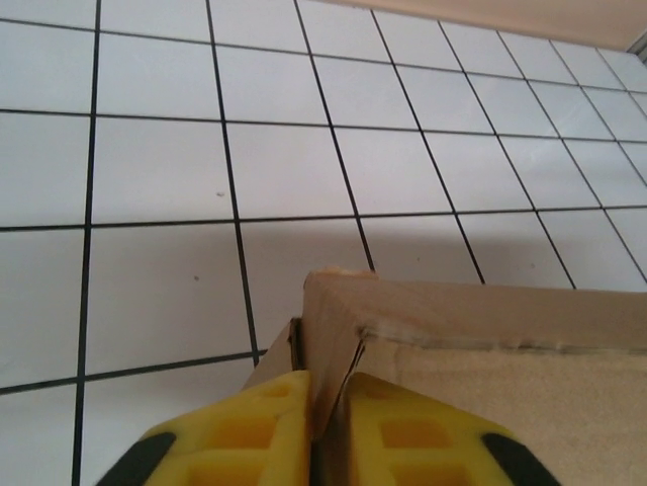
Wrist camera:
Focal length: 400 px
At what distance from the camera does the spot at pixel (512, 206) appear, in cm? Roughly 39.6cm
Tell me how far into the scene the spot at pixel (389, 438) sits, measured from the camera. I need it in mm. Roughly 65mm
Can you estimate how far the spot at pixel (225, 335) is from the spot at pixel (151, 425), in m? Roughly 0.065m
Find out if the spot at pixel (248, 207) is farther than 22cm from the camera Yep
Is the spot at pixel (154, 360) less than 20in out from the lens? Yep
